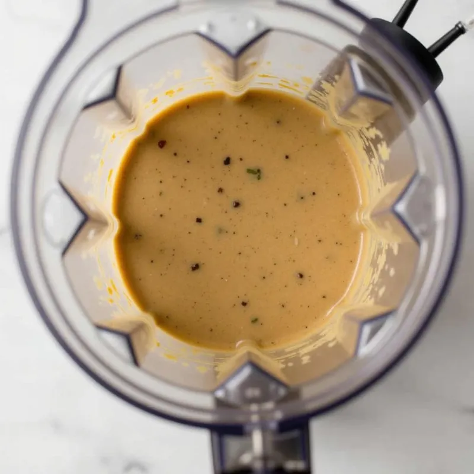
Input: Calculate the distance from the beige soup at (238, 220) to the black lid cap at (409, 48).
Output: 10.2 cm.
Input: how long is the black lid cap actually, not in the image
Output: 3.6 cm.
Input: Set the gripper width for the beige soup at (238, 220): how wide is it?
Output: 10.8 cm.
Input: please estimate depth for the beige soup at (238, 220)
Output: 40.4 cm.
